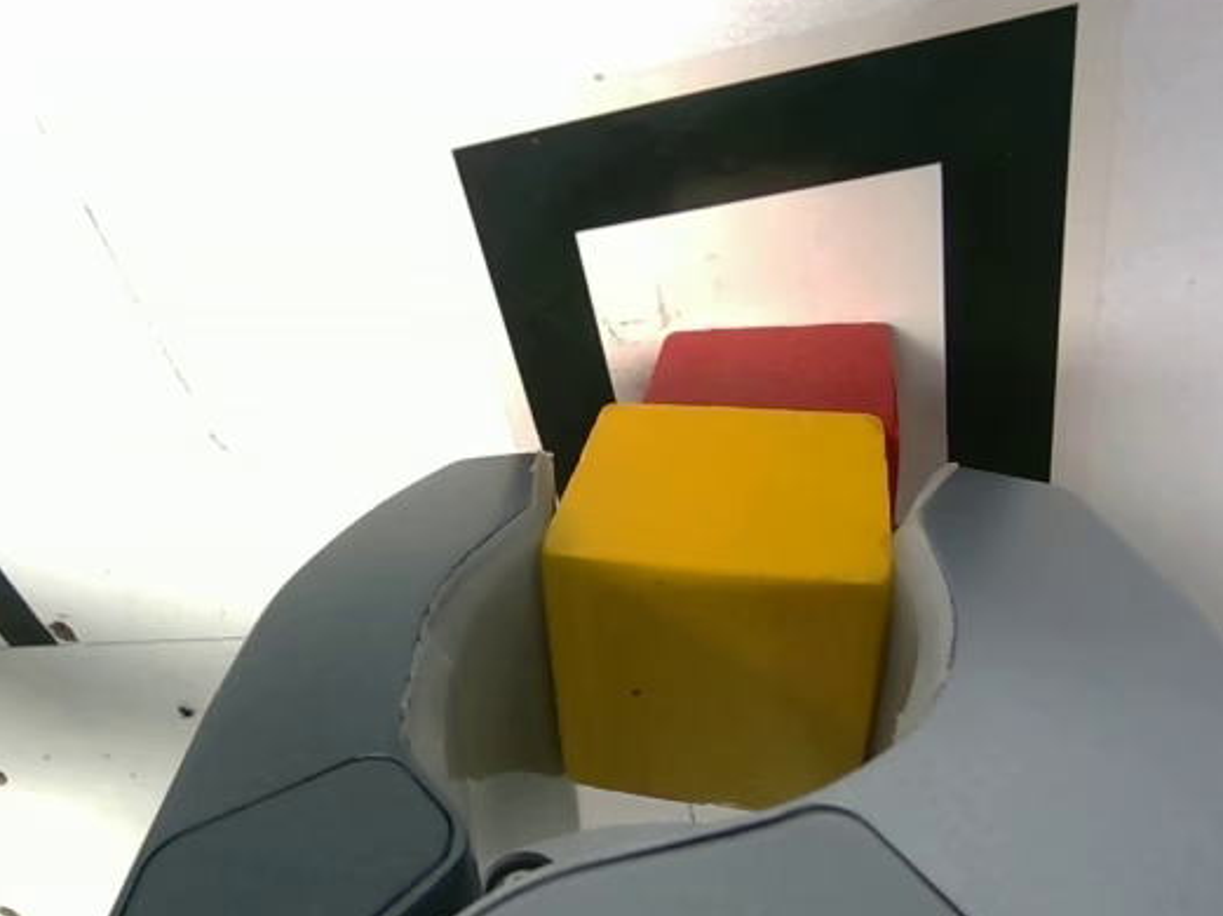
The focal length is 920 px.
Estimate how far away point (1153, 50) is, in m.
0.130
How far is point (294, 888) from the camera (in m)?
0.066
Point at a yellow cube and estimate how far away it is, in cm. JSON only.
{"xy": [714, 564], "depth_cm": 10.1}
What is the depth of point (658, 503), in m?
0.110
